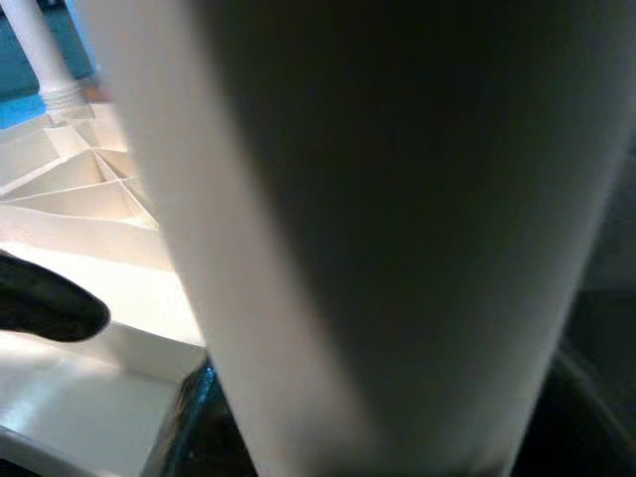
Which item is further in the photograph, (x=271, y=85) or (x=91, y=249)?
(x=91, y=249)

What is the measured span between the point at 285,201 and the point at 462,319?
1.12 inches

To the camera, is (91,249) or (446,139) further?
(91,249)

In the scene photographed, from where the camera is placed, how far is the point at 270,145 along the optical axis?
0.044m

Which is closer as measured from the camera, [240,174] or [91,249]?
[240,174]

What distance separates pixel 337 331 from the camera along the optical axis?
0.053 metres

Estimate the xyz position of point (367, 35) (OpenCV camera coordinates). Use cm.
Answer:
(0.5, -1.9, 3.8)

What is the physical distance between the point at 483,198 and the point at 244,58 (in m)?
0.030

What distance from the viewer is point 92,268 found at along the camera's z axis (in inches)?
10.54

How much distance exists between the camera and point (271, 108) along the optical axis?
0.042 meters

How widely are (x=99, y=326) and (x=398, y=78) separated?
138mm

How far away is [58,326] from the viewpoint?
0.130m

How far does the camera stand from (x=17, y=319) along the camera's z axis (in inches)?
4.90

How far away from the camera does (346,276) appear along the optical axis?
49 mm

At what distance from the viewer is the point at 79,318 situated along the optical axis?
13.2 centimetres

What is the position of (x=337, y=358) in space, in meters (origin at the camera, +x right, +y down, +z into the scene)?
(0.003, 0.017, 0.055)

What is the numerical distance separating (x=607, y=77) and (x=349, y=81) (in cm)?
2.8
